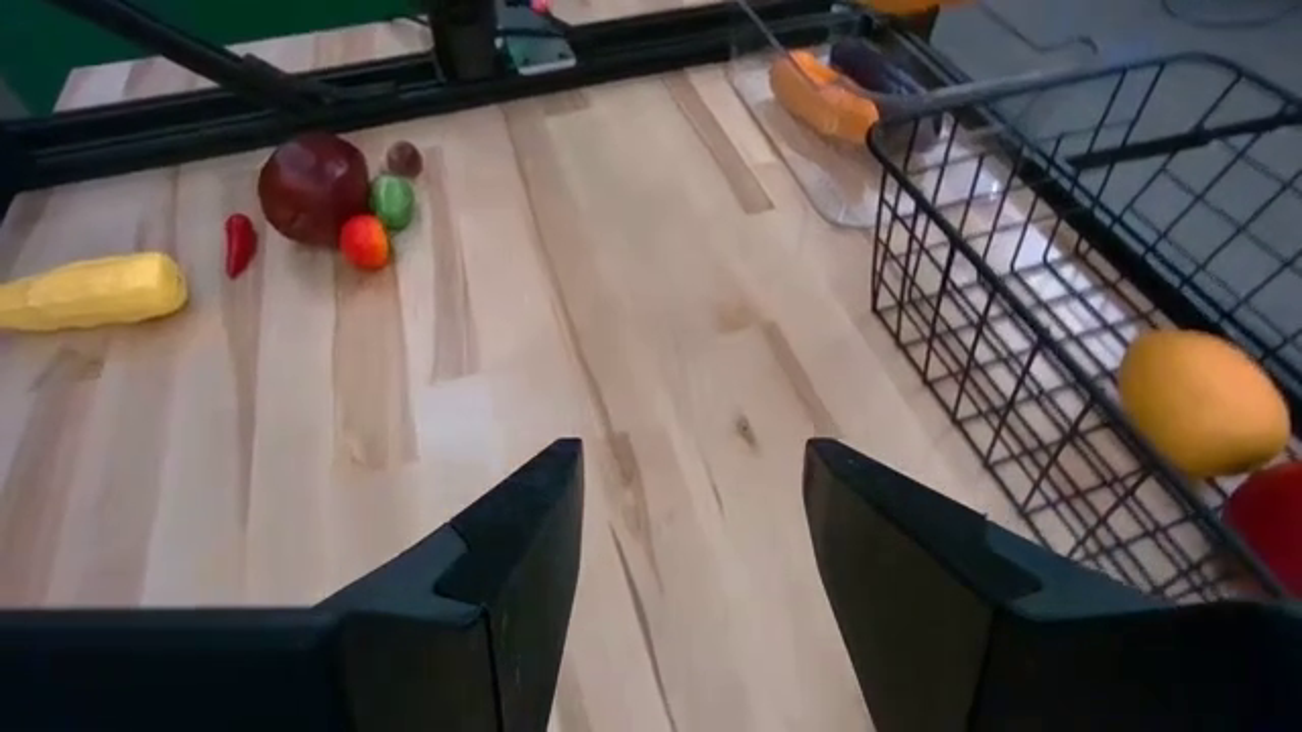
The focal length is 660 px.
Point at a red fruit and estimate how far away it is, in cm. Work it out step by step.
Location: (314, 179)
Edges: (278, 231), (350, 145)
Span in pixels = sqrt((350 - 278)^2 + (231 - 145)^2) = 112 px
Actual span ≈ 7.4 cm
Distance from the camera = focal length * actual span / span in pixels = 660 * 7.4 / 112 = 43.6 cm
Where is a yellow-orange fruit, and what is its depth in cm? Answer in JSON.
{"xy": [1205, 407], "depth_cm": 30.3}
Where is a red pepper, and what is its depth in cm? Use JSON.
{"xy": [241, 236], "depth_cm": 44.7}
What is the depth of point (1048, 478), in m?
0.33
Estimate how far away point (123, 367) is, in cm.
39.3
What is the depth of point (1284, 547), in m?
0.27
